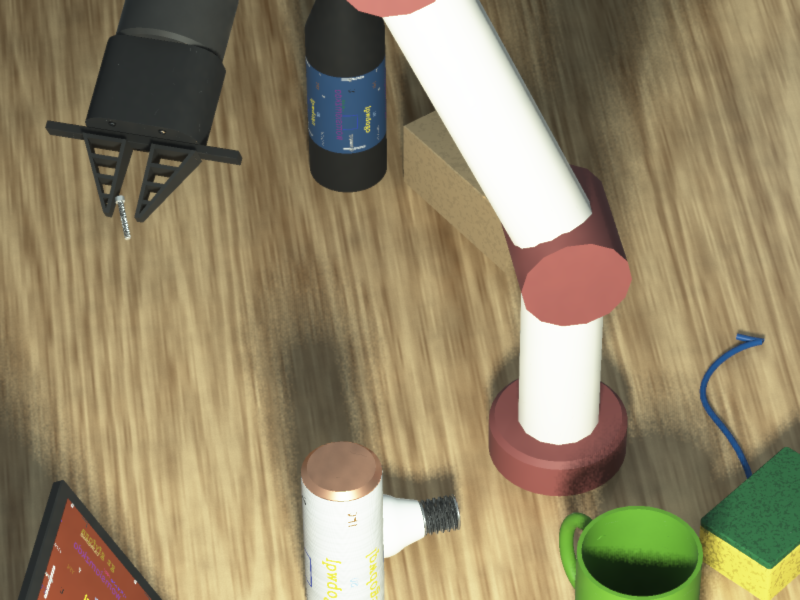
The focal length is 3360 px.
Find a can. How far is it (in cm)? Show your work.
Location: (343, 523)
Edges: (303, 521), (382, 520)
Span in pixels = sqrt((382 - 303)**2 + (521 - 520)**2) = 79 px
True span ~ 5.2 cm
Distance = focal length * true span / span in pixels = 3360 * 5.2 / 79 = 221.2 cm
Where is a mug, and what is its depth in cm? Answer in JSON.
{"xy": [632, 555], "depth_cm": 221.9}
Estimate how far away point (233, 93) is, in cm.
266.0
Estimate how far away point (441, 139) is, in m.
2.530
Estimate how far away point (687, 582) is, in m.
2.142
